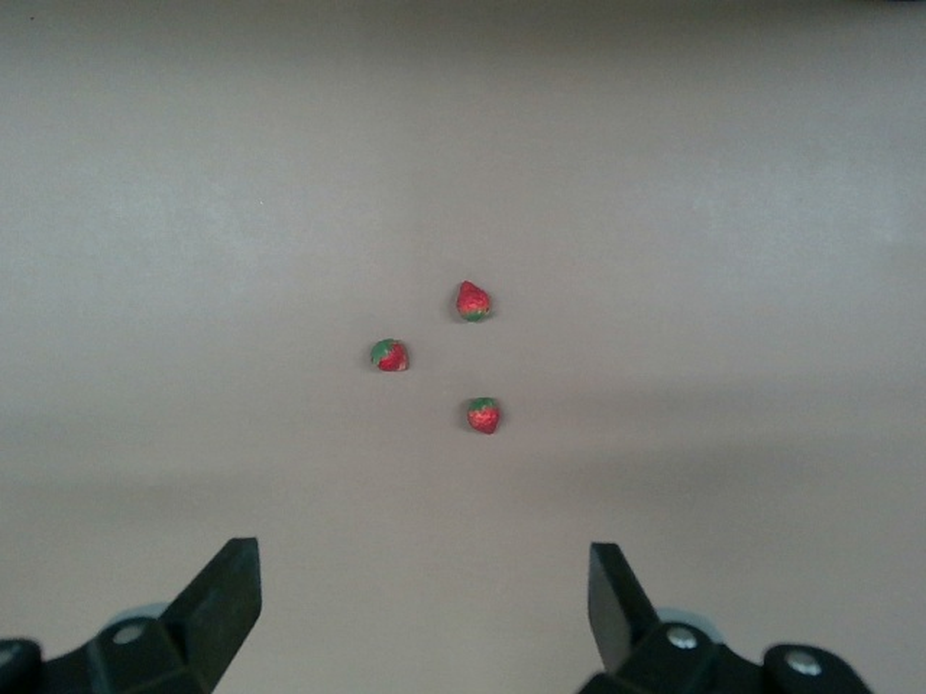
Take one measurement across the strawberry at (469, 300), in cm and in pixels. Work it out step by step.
Physical size ~ 3.7 cm
Endpoints: (458, 289), (485, 316)
Size in pixels = sqrt((485 - 458)**2 + (316 - 289)**2) = 38 px
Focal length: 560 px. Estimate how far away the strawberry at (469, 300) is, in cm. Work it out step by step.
Distance from the camera = focal length * physical size / size in pixels = 560 * 3.7 / 38 = 54.5 cm
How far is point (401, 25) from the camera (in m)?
0.524
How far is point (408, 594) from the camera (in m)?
0.591
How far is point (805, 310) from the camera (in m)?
0.566
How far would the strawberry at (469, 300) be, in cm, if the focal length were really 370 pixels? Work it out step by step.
Distance from the camera = focal length * physical size / size in pixels = 370 * 3.7 / 38 = 36.0 cm
